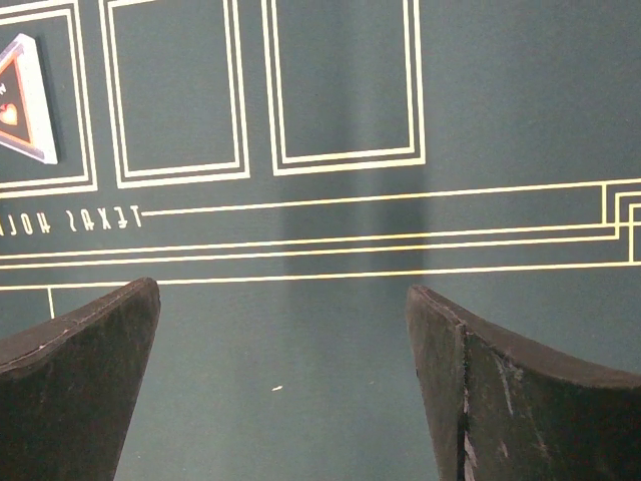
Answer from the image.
distance from camera to point (492,318) in centimetres? No need to be exact. Digits only.
22
How far from the camera would you say point (300,232) is in centimetres? No need to be exact. Digits only.
23
Say whether point (584,347) is located less than 50 cm from the camera that shot this. True or false?
true
